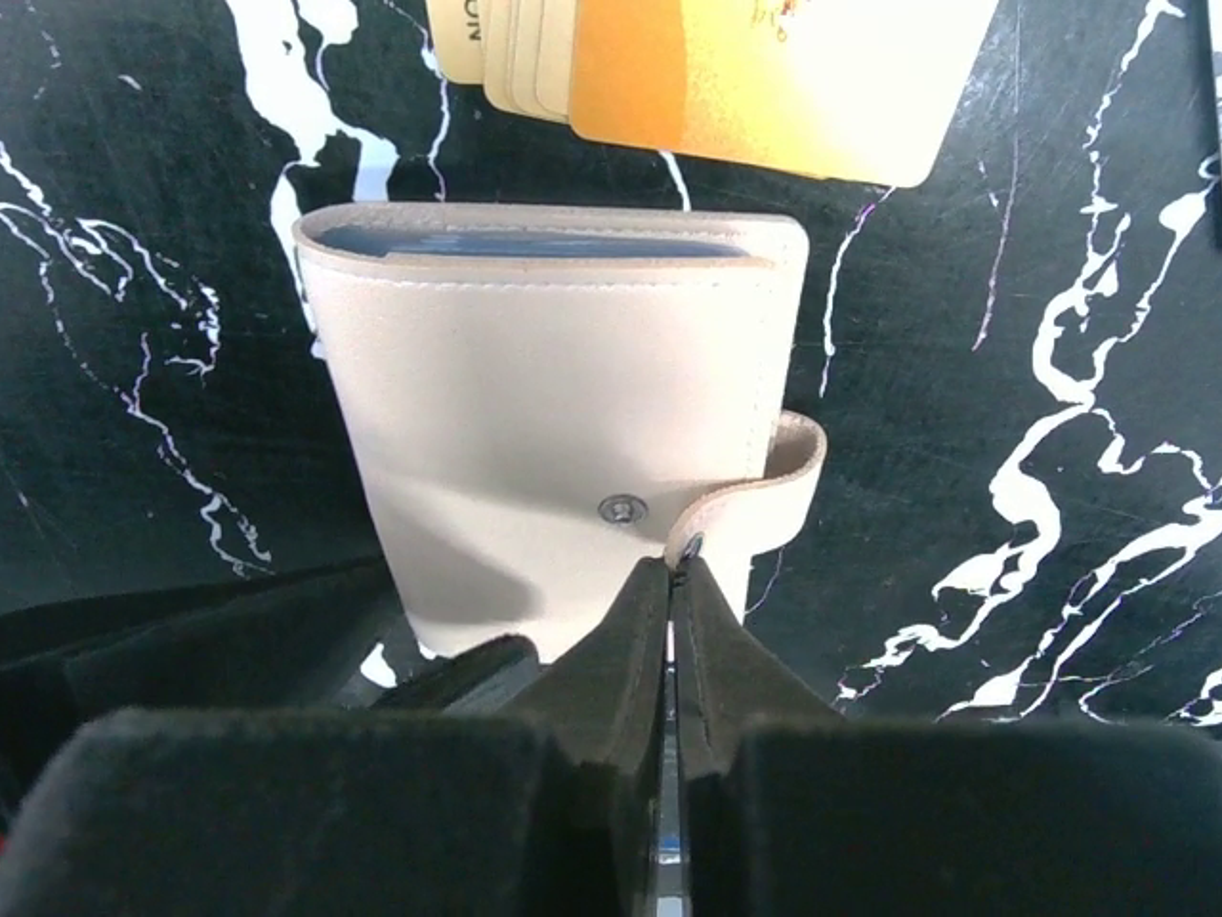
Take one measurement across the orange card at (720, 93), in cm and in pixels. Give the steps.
Real size ≈ 5.4 cm
Opposite edges: (569, 93), (959, 93)
Size in pixels = 959 − 569 = 390 px
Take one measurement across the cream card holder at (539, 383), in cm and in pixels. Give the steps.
Real size ≈ 7.5 cm
Opposite edges: (350, 442), (782, 401)
Size in pixels = √((782 − 350)² + (442 − 401)²) = 434 px
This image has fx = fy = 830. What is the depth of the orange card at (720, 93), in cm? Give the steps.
Depth = focal length × real size ÷ size in pixels = 830 × 5.4 ÷ 390 = 11.5 cm
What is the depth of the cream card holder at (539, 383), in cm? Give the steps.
Depth = focal length × real size ÷ size in pixels = 830 × 7.5 ÷ 434 = 14.3 cm
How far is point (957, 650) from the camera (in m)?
0.230
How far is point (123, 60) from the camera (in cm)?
11.3
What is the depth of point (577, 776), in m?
0.042
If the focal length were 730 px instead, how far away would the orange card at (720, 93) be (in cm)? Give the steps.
Depth = focal length × real size ÷ size in pixels = 730 × 5.4 ÷ 390 = 10.1 cm
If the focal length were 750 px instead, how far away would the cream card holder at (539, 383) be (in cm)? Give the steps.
Depth = focal length × real size ÷ size in pixels = 750 × 7.5 ÷ 434 = 13.0 cm
